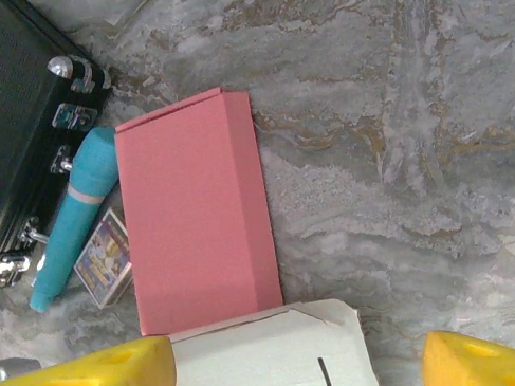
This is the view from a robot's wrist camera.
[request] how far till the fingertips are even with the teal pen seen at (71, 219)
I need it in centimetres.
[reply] About 30.0 cm
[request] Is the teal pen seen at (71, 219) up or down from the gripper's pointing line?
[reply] Down
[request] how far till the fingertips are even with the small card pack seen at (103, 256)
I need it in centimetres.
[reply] About 28.4 cm
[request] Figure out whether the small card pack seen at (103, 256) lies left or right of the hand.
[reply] Left
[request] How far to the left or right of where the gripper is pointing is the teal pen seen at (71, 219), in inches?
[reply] Left: 8.9 in
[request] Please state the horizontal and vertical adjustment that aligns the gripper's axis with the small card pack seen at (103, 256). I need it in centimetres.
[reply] Left: 19.4 cm and down: 15.9 cm
